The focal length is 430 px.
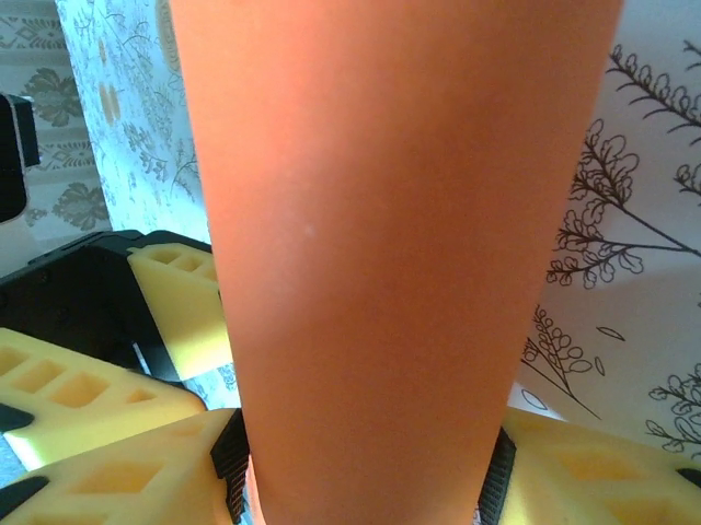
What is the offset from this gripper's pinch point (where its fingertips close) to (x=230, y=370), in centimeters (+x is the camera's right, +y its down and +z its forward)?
(-8.7, 4.0, 20.4)

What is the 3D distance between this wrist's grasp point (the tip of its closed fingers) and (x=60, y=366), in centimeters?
7.8

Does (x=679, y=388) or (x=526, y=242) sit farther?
(x=679, y=388)

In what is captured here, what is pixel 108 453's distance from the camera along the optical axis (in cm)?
7.0

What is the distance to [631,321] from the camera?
0.256 ft

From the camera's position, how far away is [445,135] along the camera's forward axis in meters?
0.04

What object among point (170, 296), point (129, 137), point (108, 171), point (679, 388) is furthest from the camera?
point (108, 171)

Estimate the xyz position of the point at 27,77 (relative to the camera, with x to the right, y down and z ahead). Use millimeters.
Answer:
(-389, -221, 506)

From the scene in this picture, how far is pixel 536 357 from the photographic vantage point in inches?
3.79

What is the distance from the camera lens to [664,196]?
0.225ft

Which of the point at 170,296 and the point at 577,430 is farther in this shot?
the point at 170,296

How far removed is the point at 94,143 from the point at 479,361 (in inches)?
21.89

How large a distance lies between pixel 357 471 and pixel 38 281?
13.4 centimetres

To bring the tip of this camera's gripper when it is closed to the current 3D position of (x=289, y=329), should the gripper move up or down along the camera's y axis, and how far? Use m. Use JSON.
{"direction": "up", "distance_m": 0.026}

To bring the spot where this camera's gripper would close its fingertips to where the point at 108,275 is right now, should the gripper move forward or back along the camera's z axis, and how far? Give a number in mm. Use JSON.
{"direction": "forward", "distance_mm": 72}

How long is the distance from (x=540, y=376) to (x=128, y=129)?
0.36m

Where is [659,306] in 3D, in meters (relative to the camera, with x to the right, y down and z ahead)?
(0.053, 0.008, 0.074)

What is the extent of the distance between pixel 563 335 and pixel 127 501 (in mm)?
83

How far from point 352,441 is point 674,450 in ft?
0.20

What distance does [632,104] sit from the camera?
0.07 m

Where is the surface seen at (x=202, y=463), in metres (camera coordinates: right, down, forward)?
(-0.024, 0.032, 0.068)

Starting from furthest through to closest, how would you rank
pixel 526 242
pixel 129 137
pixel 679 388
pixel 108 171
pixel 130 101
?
1. pixel 108 171
2. pixel 129 137
3. pixel 130 101
4. pixel 679 388
5. pixel 526 242

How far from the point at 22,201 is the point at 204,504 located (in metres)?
0.13

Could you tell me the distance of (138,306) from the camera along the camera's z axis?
6.57 inches

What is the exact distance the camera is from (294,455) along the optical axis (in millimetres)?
72

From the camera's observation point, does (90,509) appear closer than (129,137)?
Yes

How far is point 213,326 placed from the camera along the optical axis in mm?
157
